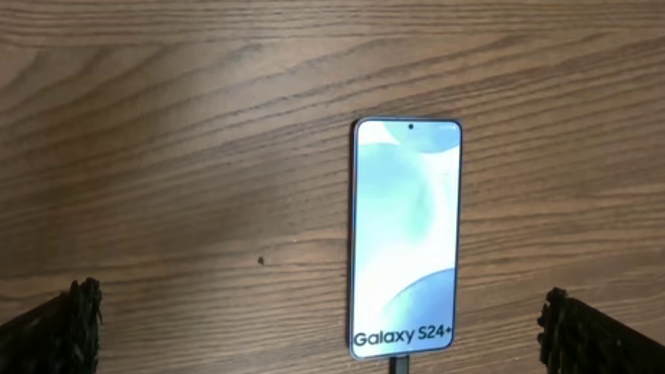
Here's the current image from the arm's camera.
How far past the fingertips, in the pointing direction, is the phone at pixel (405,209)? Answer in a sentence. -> The phone at pixel (405,209) lies ahead of the gripper tips, along the gripper axis, by 187 millimetres.
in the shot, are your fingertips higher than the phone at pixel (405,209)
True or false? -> False.
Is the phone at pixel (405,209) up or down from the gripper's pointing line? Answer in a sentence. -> In the gripper's frame, the vertical direction toward the phone at pixel (405,209) is down.
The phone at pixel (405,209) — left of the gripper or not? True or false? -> False
